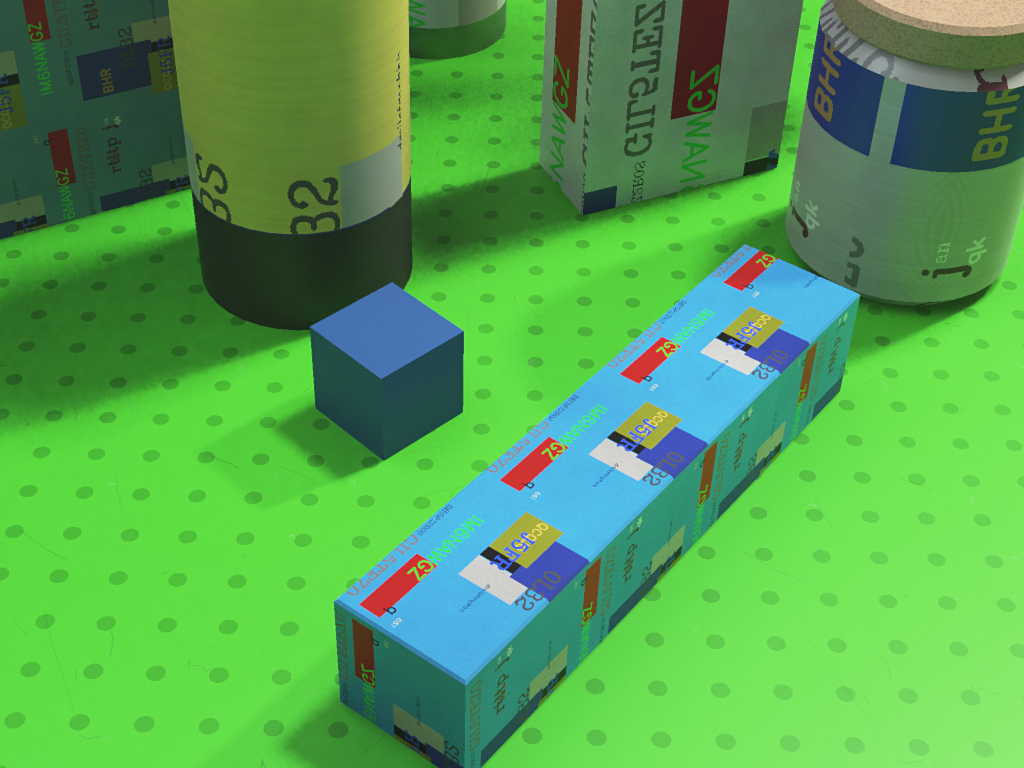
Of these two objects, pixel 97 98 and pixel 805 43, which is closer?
pixel 97 98

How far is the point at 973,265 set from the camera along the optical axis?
1.856 feet

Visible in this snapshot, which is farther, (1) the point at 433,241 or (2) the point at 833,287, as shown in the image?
(1) the point at 433,241

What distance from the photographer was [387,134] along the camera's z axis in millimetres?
528

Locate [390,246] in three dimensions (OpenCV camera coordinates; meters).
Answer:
(-0.042, -0.047, 0.558)

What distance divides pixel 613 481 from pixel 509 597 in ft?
0.170

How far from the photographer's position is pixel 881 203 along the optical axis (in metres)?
0.549

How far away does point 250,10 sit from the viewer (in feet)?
1.577

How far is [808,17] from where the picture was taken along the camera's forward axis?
0.741 m

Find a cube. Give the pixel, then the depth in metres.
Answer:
(388, 370), 0.492 metres

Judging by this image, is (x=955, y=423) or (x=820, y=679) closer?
(x=820, y=679)

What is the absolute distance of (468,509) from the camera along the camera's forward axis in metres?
0.437

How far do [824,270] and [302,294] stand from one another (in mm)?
185

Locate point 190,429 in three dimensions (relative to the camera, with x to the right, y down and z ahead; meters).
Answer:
(-0.103, 0.015, 0.520)

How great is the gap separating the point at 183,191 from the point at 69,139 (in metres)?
0.052

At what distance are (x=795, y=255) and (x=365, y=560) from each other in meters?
0.216

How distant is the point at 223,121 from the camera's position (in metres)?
0.511

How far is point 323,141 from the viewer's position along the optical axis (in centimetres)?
51.2
